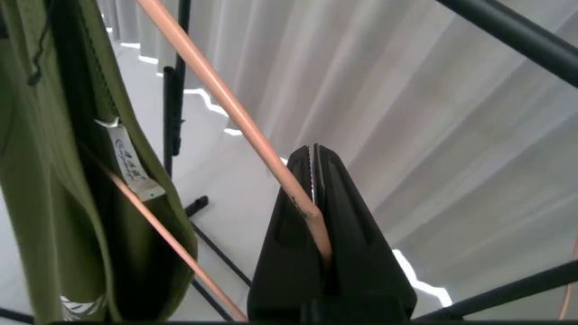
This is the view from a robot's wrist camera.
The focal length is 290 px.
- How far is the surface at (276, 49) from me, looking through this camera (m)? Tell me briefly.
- From the viewpoint of this photo, the surface at (276, 49) is 1.22 m away.
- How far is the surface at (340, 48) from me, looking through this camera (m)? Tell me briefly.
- From the viewpoint of this photo, the surface at (340, 48) is 1.04 m away.
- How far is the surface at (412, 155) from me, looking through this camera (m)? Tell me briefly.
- From the viewpoint of this photo, the surface at (412, 155) is 1.06 m away.
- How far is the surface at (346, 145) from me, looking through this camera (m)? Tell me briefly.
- From the viewpoint of this photo, the surface at (346, 145) is 1.23 m away.
